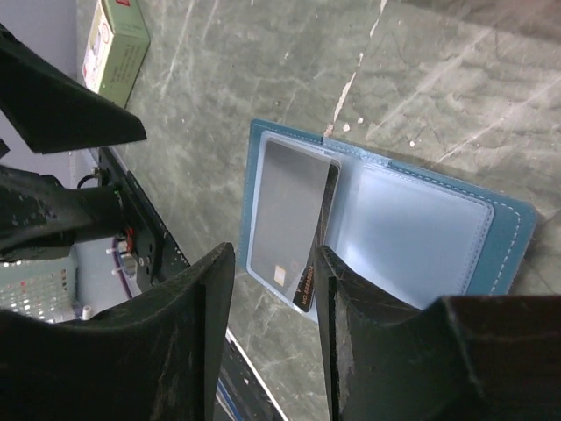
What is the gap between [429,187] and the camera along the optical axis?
13.4 centimetres

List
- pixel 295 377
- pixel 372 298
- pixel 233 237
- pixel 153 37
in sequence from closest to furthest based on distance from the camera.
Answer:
pixel 372 298, pixel 295 377, pixel 233 237, pixel 153 37

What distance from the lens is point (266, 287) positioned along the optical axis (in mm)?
239

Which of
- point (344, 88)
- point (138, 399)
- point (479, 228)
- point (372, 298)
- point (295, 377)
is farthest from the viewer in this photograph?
point (295, 377)

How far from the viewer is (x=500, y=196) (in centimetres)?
11.9

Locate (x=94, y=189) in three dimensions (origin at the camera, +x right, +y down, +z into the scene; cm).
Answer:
(-22.6, -2.1, 40.2)

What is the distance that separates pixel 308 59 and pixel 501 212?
0.120 meters

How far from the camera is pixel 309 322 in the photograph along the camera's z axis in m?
0.210

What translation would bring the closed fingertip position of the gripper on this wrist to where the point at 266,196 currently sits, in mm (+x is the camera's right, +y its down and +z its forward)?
(-9, -23, 56)

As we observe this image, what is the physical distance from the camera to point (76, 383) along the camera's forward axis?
1.62 inches

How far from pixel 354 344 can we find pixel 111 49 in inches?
13.69

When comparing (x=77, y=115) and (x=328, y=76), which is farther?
(x=77, y=115)

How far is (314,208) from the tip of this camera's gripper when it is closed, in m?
0.036

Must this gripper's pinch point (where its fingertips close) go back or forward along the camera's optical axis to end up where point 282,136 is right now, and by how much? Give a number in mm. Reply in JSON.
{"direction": "forward", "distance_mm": 42}

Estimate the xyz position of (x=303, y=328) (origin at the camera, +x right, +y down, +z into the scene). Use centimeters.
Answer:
(1.0, 7.5, 21.5)

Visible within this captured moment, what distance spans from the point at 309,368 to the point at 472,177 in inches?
6.00

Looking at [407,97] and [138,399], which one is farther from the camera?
[407,97]

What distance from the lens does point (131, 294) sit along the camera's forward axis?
463 mm

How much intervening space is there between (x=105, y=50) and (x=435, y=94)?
1.016 feet

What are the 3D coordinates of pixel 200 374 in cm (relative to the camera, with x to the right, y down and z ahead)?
(-2.2, 4.1, 8.6)

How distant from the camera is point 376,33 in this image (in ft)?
0.491

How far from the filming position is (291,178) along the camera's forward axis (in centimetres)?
18.7

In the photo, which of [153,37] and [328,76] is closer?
[328,76]

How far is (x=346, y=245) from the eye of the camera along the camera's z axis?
0.170 metres

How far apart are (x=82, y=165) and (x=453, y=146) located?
0.611 meters

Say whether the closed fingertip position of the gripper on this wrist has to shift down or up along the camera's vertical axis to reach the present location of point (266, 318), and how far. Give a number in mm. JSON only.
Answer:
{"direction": "down", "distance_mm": 62}

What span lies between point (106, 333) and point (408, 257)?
126mm
